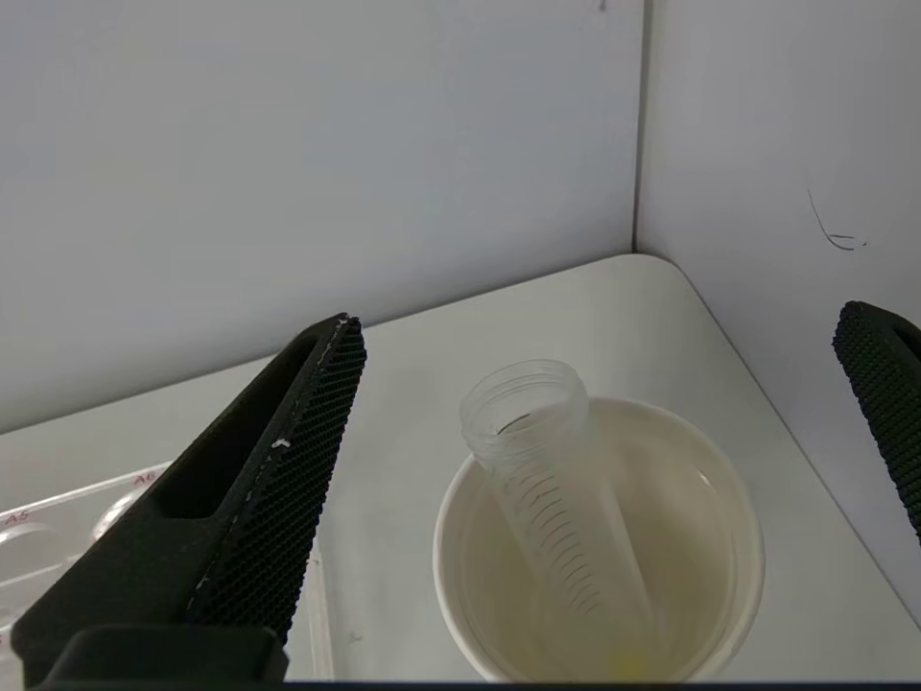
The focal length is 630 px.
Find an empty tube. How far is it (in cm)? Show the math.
Position in the image: (555, 489)
Opposite edges: (520, 542), (618, 506)
Size in pixels = √((618 − 520)² + (542 − 506)²) = 104 px
True size ≈ 2.8 cm
Distance = focal length × true size ÷ size in pixels = 630 × 2.8 ÷ 104 = 17.0 cm
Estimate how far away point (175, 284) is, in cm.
27.5
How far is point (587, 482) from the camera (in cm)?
16.8
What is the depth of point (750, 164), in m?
0.221
